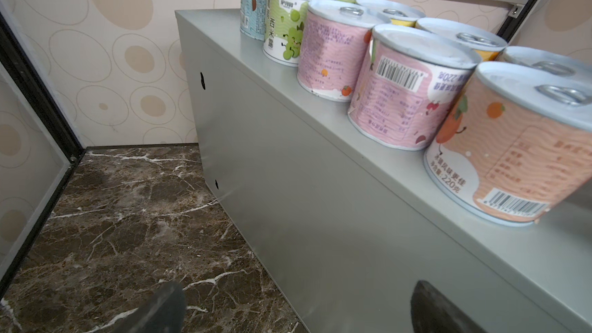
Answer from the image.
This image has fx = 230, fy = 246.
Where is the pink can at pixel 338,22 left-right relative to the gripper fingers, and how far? Right 3.5 cm
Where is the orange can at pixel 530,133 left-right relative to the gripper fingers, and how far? Right 11.0 cm
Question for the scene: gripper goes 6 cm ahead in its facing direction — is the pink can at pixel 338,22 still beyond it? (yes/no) Yes
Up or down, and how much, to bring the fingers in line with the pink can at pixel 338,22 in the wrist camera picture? Up 10.1 cm
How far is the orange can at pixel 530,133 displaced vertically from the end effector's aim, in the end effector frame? Up 5.3 cm
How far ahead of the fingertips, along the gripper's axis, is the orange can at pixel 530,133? Approximately 3.9 cm
